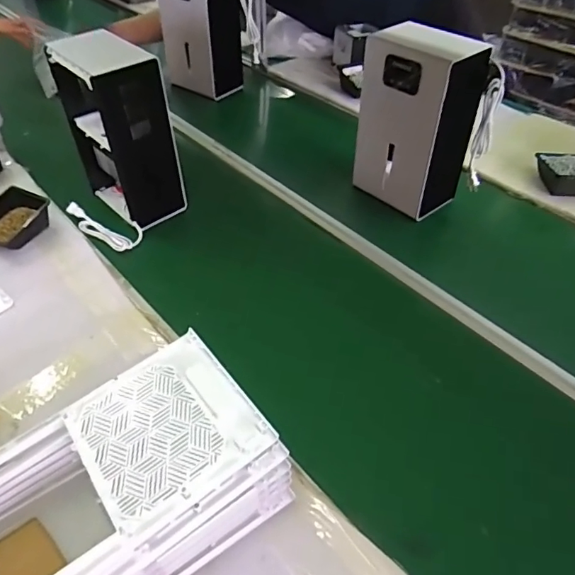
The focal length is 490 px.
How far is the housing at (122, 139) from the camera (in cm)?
103.9
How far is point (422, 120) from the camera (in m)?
0.965
